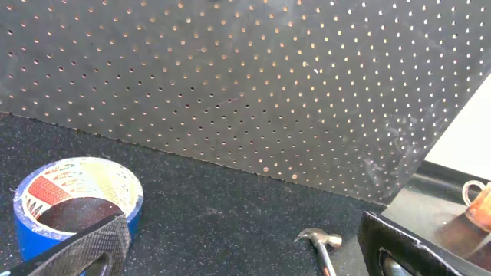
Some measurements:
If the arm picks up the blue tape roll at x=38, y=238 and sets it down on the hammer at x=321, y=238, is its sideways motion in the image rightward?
yes
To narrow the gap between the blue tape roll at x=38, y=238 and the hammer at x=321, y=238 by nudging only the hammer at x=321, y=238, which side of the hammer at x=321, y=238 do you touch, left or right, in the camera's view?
right
